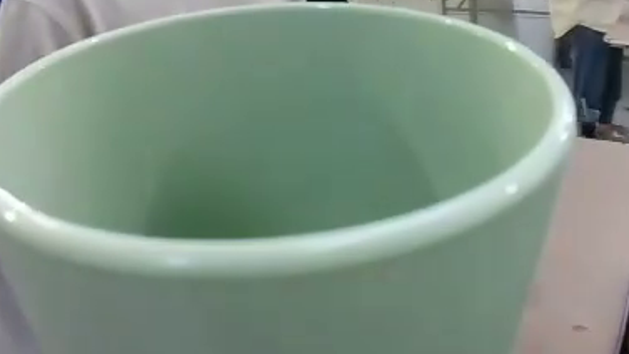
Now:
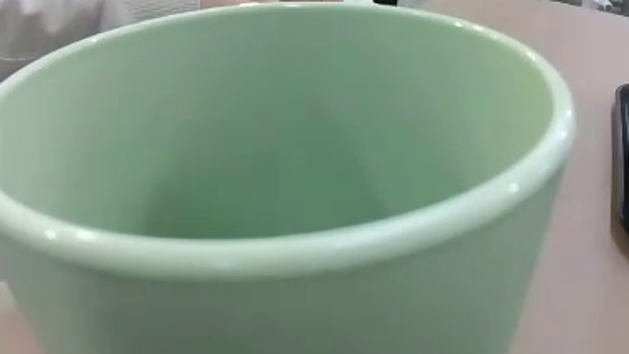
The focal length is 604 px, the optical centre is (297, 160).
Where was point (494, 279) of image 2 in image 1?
on the gripper
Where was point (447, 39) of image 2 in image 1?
on the gripper
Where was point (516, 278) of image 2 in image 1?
on the gripper
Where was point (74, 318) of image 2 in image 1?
on the gripper
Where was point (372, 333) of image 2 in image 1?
on the gripper
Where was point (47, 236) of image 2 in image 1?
on the gripper
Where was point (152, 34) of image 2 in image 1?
on the gripper
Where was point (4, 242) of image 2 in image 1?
on the gripper
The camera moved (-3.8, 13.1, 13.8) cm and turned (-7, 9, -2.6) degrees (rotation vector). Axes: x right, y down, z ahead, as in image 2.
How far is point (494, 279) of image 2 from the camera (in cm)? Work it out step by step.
Same point in image 1: it moves with the camera, so can't triangulate
Depth ~ 6.0 cm
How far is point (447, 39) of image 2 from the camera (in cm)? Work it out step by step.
Same point in image 1: it moves with the camera, so can't triangulate
Depth ~ 9.7 cm
